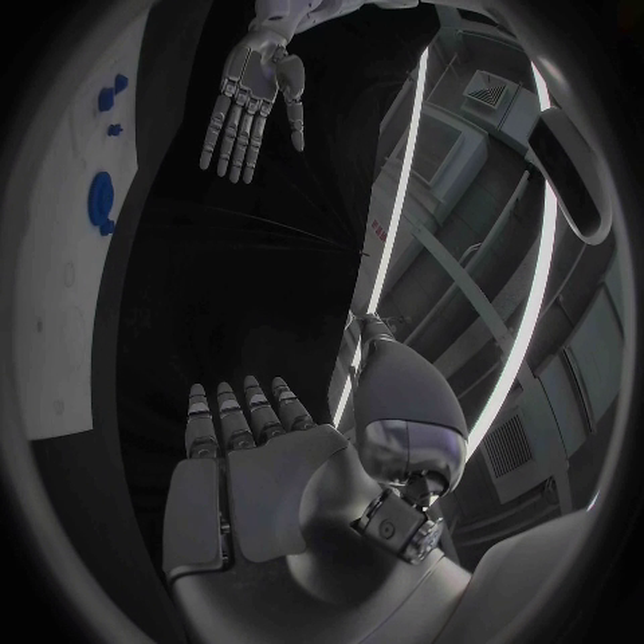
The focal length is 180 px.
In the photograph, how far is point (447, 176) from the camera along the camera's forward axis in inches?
55.93

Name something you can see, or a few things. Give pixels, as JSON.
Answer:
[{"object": "board", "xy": [74, 228]}]

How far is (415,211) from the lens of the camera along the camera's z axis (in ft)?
6.068

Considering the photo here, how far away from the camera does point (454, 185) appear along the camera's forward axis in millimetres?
1399
